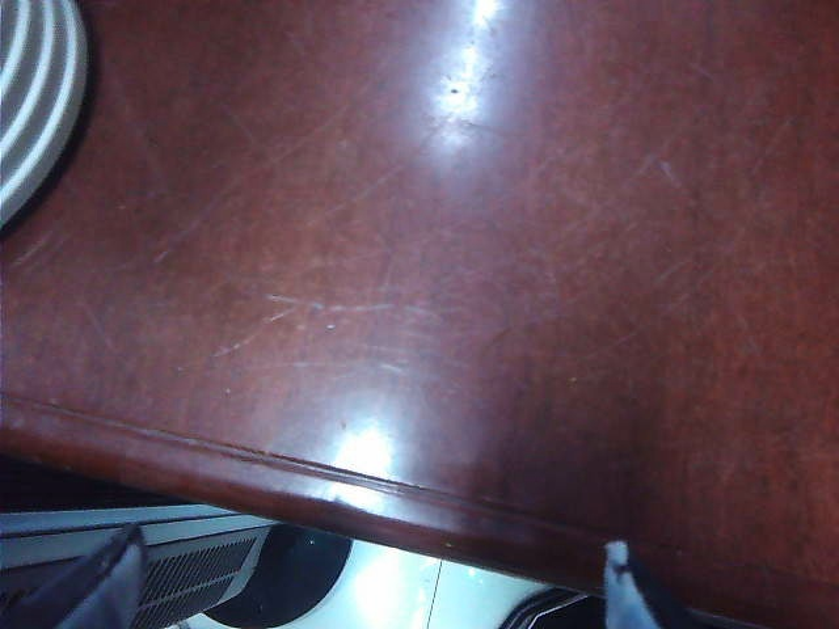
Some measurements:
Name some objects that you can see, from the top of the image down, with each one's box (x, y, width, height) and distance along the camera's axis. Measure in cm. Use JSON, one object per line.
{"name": "white ribbed plate", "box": [0, 0, 87, 225], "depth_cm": 21.1}
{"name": "gray vented metal appliance", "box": [0, 506, 274, 123], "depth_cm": 52.1}

